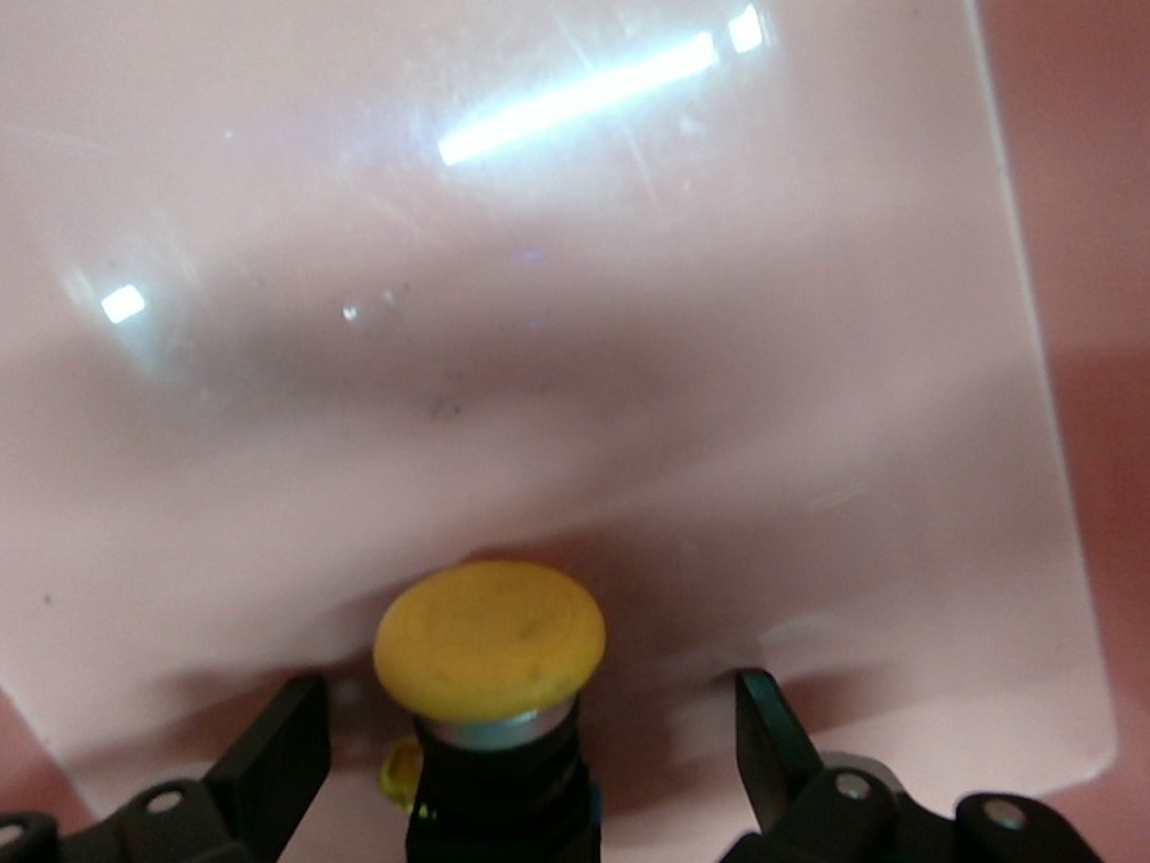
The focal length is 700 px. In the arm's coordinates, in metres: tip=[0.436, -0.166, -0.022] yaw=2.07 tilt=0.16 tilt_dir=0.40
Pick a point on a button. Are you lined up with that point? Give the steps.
Button: at (489, 633)
Going straight down, the gripper lands at: (533, 687)
Gap right in the image ≈ -0.005 m
Gap up in the image ≈ 0.033 m
Image right, in the arm's axes = (cos(yaw), sin(yaw)) = (cos(2.07), sin(2.07)) = (-0.479, 0.878)
Image up, in the arm's axes = (-sin(yaw), cos(yaw)) = (-0.878, -0.479)
Move = gap right × image right + gap up × image up = -0.005 × (-0.479, 0.878) + 0.033 × (-0.878, -0.479) = (-0.027, -0.020) m
Target = tip + move = (0.436, -0.166) + (-0.027, -0.020) = (0.409, -0.186) m
Length of the move = √((-0.027)² + (-0.020)²) = 0.034 m
Lined up (within 0.02 m)? 0.034 ≥ 0.02, so no
